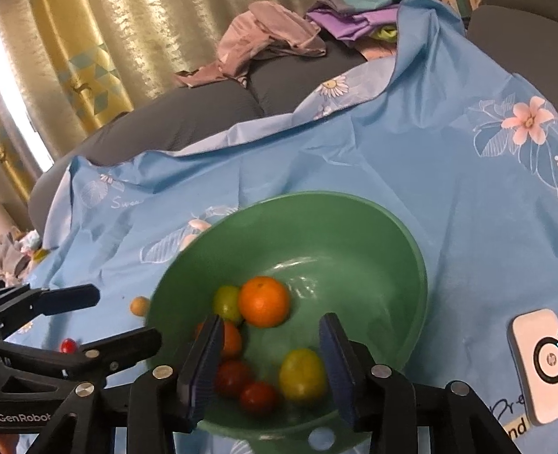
Which one is more distant from the lens: the point at column 83, row 388 or the small red fruit at column 68, row 346? Answer in a sentence.
Answer:
That's the small red fruit at column 68, row 346.
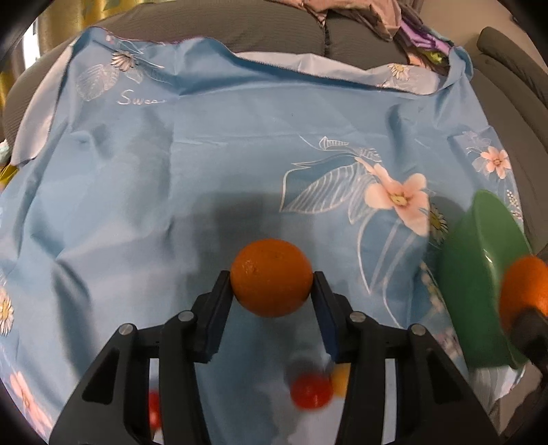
Which one is more distant from the lens: the blue flowered cloth at column 205, row 154 or the small red fruit at column 310, row 390? Answer in a sentence.
Answer:
That's the blue flowered cloth.
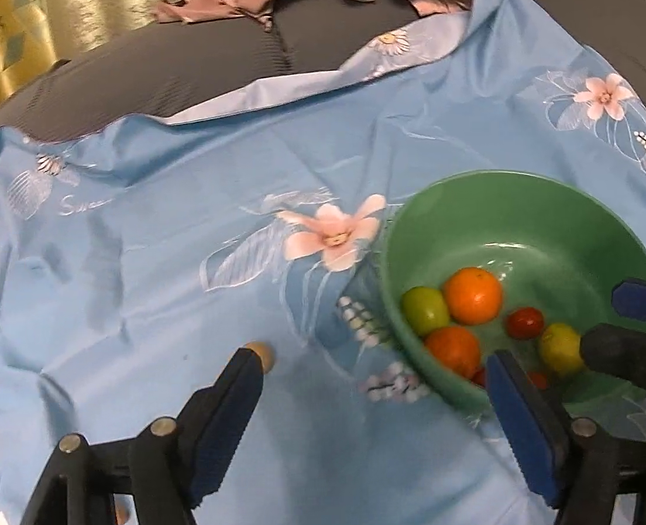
Which one is more distant from the lens: the green bowl at column 519, row 213 or the point at column 148, row 34? Answer in a sentence.
Answer:
That's the point at column 148, row 34.
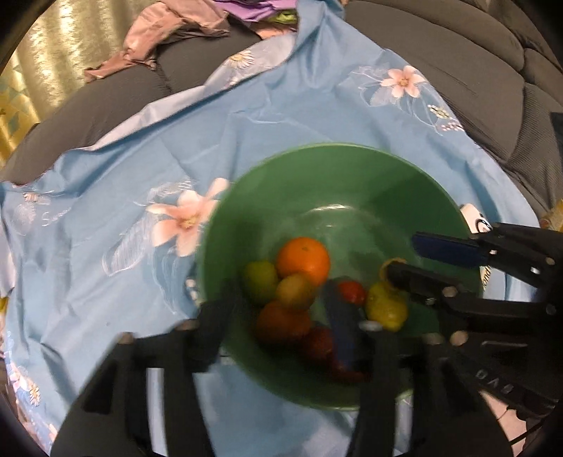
Which one is more distant from the lens: the small red fruit at column 352, row 291 or the point at column 442, row 283? Answer in a sentence.
Answer:
That's the small red fruit at column 352, row 291.
